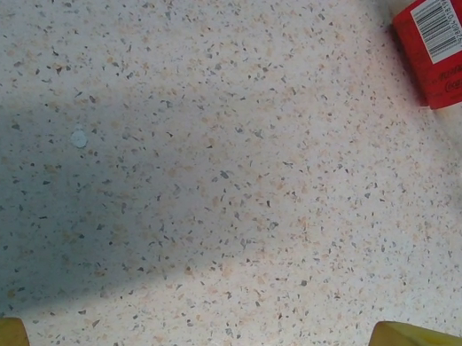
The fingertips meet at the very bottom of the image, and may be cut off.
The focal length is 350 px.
Prompt: Is the gripper going to be short of the red label at pixel [435, 30] even after moving 20 inches in the direction it points?
Response: No

Prompt: Looking at the wrist camera feed, what's the up/down separation between the red label at pixel [435, 30] and the gripper's pointing line? Write numbers in words.
Response: Up by three inches

